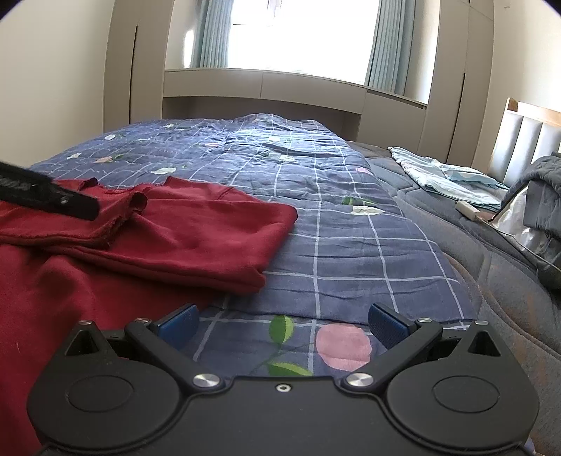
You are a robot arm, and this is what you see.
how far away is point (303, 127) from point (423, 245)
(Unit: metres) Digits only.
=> 0.883
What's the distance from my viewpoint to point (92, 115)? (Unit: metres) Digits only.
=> 1.366
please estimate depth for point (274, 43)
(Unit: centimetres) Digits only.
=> 171.2
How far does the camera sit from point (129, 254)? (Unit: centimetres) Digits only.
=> 19.7
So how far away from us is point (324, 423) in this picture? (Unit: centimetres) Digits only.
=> 4.3
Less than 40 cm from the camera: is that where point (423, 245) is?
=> yep
